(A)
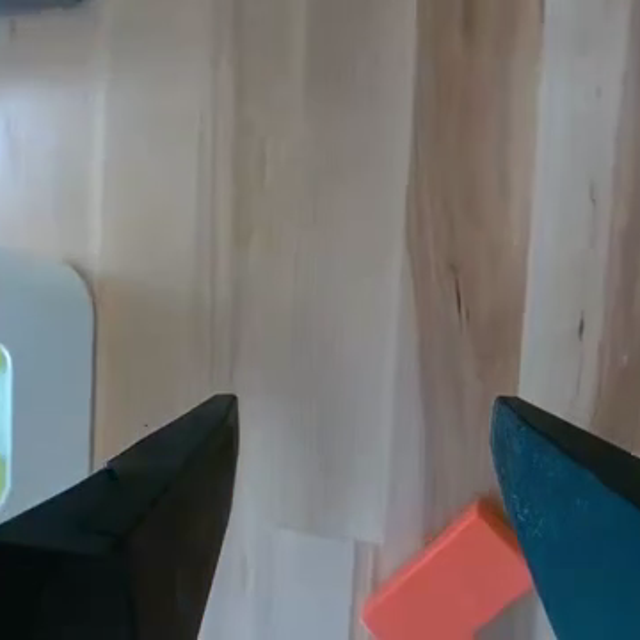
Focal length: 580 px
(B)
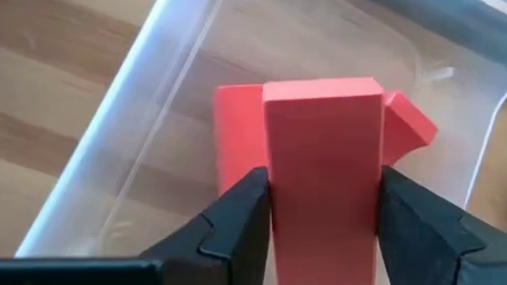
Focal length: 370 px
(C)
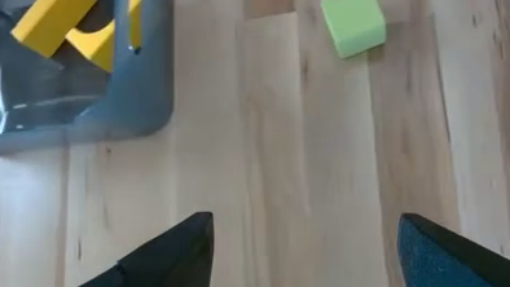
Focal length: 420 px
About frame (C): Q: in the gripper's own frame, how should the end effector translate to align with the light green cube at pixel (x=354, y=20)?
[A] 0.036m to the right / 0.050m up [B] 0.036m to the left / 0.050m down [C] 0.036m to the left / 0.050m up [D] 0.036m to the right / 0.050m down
[A] 0.036m to the right / 0.050m up

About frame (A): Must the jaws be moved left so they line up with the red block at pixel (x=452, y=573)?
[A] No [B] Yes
[A] No

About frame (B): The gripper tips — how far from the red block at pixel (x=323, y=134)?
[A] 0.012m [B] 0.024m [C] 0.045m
[B] 0.024m

